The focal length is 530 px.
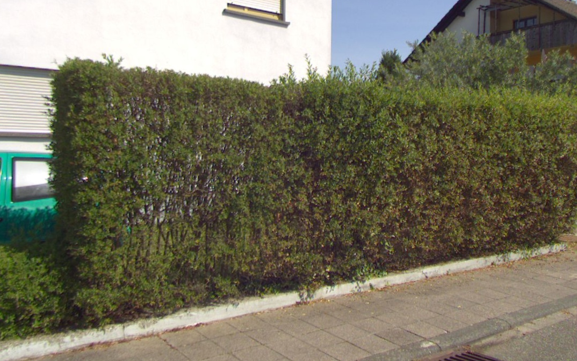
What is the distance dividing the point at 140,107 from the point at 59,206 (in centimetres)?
101

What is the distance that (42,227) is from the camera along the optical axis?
188 inches

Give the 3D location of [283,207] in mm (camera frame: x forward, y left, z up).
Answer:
(4969, 49, -239)

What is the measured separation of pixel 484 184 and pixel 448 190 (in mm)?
631

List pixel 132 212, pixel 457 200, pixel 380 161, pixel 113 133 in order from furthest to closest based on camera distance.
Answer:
pixel 457 200
pixel 380 161
pixel 132 212
pixel 113 133

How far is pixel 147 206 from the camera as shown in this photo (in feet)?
14.7

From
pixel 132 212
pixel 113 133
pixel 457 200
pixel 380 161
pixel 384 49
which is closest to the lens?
pixel 113 133

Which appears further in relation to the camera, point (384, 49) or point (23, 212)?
point (384, 49)

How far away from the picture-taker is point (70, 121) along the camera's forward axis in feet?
12.7

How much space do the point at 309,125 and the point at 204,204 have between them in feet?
4.02

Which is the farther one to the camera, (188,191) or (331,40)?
(331,40)

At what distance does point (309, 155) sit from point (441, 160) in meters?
2.00

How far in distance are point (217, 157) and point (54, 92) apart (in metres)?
1.37

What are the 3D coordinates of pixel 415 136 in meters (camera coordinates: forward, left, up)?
(5.87, -1.39, 0.46)

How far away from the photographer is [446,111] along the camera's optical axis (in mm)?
6143

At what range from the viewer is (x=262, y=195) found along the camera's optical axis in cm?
483

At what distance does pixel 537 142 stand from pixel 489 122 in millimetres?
945

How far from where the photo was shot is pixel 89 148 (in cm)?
389

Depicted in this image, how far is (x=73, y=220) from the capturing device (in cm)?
401

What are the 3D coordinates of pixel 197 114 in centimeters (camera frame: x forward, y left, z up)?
(438, 75, 52)

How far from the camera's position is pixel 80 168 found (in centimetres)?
391

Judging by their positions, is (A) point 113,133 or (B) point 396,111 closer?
(A) point 113,133

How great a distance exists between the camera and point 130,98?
410 cm
